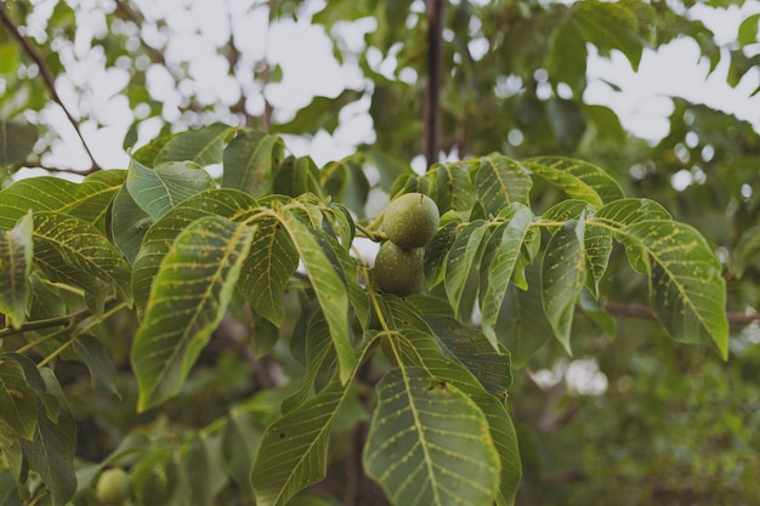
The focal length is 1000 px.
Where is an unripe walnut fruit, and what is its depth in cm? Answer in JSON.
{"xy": [410, 220], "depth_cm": 73.4}
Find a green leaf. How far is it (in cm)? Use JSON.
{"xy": [187, 303], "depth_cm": 58.8}
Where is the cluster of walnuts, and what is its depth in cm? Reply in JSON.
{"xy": [406, 243], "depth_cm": 74.4}
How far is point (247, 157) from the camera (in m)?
0.920
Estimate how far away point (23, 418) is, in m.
0.720
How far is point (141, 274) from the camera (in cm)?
66.3
